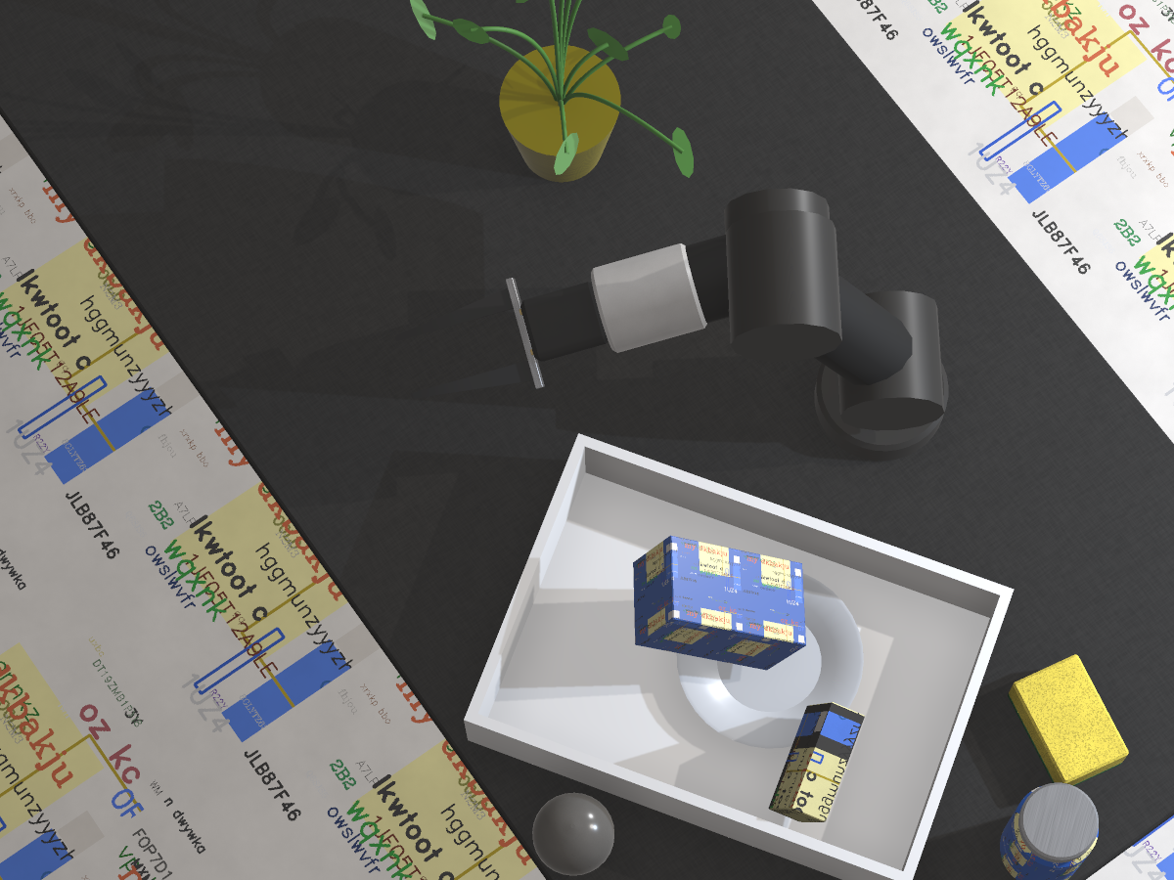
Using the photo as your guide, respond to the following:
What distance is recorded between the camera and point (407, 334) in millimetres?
2536

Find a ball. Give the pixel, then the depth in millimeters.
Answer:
(573, 834), 2470 millimeters

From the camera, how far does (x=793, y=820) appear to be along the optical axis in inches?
99.84

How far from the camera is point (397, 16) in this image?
2769 millimetres

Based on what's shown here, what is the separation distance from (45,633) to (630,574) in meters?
0.905

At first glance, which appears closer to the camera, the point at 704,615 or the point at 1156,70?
the point at 704,615

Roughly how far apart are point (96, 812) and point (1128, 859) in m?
1.067

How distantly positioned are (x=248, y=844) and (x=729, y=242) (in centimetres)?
108.8

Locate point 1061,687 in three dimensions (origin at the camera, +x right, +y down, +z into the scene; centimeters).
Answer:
(38.8, 20.3, 253.2)

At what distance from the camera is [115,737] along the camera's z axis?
10.599 ft

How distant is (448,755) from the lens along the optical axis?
10.570ft

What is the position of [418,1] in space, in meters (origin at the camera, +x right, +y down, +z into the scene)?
(-0.140, -0.363, 2.561)

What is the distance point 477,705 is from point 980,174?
46.43 inches

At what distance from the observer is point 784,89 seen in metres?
2.744

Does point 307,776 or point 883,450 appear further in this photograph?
point 307,776

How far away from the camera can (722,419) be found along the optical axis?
2.648m

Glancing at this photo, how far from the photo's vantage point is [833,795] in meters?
2.459

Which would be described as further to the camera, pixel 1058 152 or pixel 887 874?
pixel 1058 152
